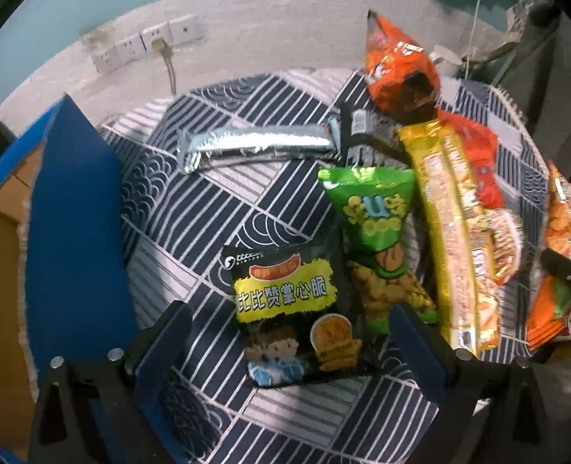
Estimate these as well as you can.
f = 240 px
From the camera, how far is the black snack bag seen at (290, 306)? About 13.8 cm.
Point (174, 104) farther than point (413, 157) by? 3.8 cm.
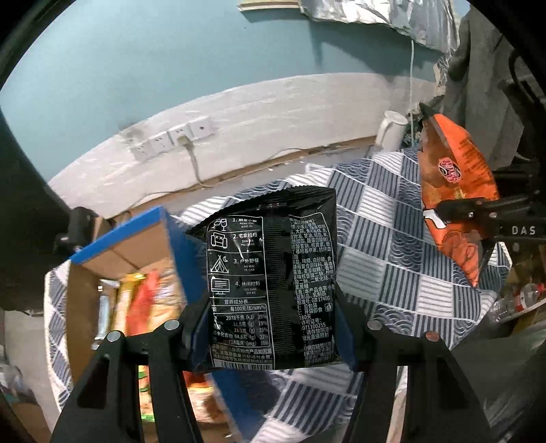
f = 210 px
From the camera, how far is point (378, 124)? About 92.0 cm.
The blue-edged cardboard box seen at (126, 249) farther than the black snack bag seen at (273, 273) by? 18.5 cm.
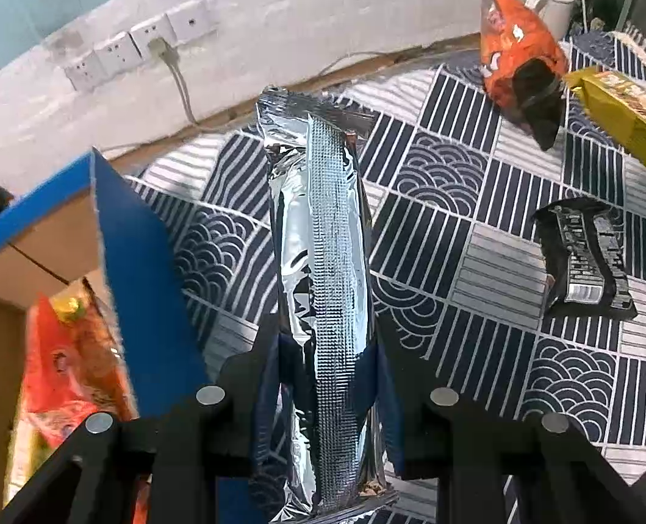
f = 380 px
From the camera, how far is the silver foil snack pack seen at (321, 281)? About 10.6 cm.
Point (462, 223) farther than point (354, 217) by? 16.9 cm.
